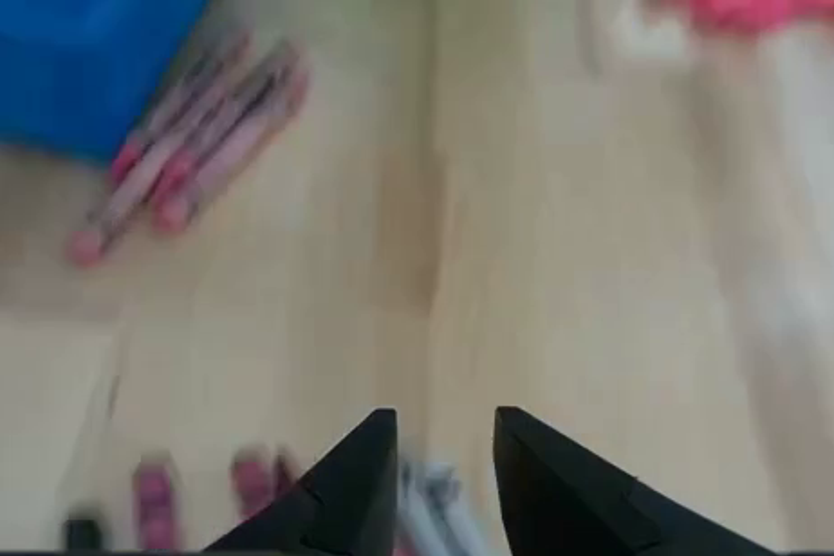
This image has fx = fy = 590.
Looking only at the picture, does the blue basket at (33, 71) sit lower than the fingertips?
no
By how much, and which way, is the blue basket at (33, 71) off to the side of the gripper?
left 4.4 in
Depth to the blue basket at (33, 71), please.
6.3 in
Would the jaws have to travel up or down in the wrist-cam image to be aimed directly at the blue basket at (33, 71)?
up
